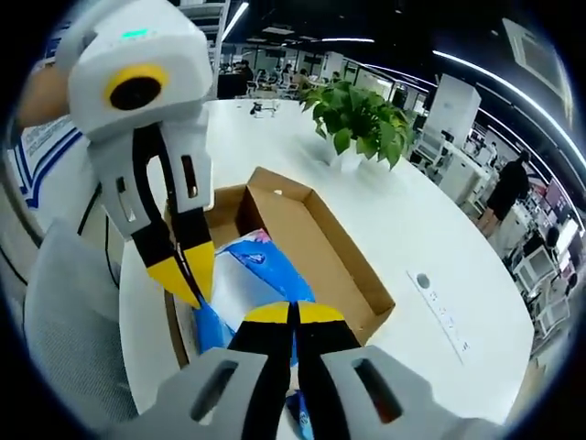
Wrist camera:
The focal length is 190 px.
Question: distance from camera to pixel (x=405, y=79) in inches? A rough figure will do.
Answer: 163in

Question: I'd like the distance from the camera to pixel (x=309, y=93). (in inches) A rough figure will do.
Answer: 20in

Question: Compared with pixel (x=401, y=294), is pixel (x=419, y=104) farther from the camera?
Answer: yes

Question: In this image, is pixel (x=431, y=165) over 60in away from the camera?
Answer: yes

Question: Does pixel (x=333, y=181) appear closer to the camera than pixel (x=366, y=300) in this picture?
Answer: no

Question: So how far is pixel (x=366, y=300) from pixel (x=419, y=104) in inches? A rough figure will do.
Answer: 242in

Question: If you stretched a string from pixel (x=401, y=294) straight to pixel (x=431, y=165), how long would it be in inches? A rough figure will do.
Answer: 122in

